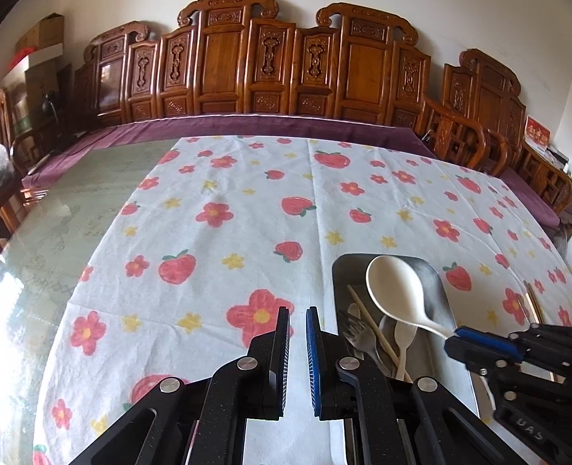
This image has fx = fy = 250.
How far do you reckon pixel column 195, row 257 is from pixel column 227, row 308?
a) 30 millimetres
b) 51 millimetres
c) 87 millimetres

c

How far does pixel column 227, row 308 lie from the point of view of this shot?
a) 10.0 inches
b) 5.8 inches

a

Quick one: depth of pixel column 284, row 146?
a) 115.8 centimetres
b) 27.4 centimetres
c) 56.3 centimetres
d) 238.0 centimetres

c

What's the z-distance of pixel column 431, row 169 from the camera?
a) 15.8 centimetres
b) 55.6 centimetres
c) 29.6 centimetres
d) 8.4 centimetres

b

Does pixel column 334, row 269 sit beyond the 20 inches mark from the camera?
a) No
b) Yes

a

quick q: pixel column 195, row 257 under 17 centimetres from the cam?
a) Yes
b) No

b

